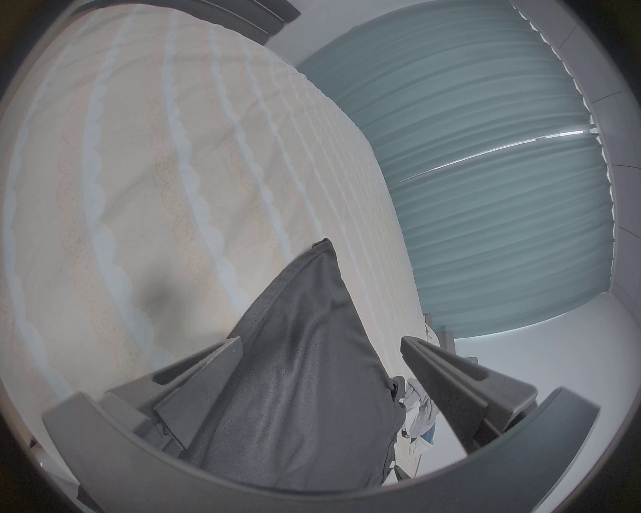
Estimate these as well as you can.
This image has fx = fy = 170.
(1) The surface at (x=250, y=376) is how far from the camera (centimeters)? Roughly is fine.
Solution: about 12 cm
(2) Depth reading at the surface at (x=215, y=127) (centimeters)? Roughly is fine.
Solution: about 14 cm
(3) Taking the surface at (x=267, y=150) as the closer one, how much farther is the surface at (x=383, y=226) (centimeters)? Roughly is fine.
Solution: about 44 cm
(4) Out of the surface at (x=389, y=175) and the surface at (x=392, y=346), which one is the farther away?
Solution: the surface at (x=389, y=175)
(5) How much distance separates the camera from the surface at (x=346, y=112) (centimeters)? Roughly is fine.
Solution: about 126 cm
(6) Give an estimate of the distance between the surface at (x=389, y=175) and the surface at (x=250, y=376). Use centimeters. Roughly is fine.
Solution: about 155 cm
(7) How far apart are the surface at (x=215, y=127) and the surface at (x=383, y=226) in real space, point to point (centimeters)? Roughly is fine.
Solution: about 61 cm
